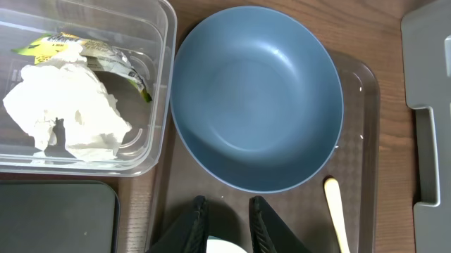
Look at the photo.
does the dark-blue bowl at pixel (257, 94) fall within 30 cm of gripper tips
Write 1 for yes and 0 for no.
1

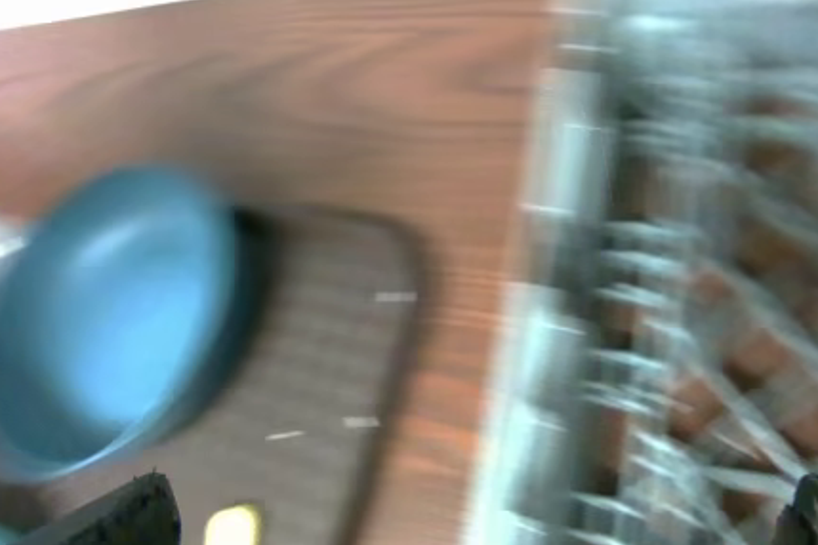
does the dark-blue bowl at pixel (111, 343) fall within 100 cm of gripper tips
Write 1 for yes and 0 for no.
1

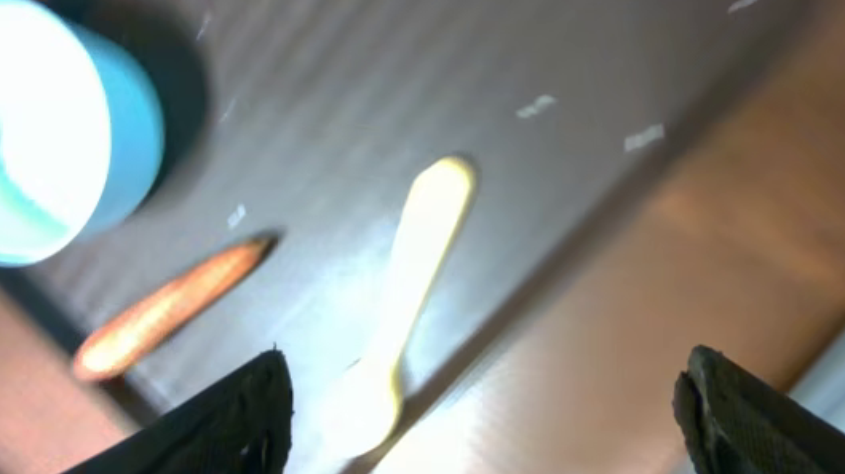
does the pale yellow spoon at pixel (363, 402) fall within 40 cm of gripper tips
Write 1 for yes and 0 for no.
1

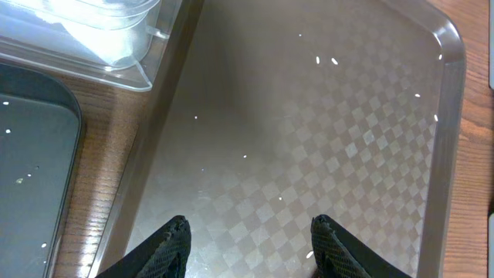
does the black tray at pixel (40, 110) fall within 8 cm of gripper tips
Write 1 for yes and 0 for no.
0

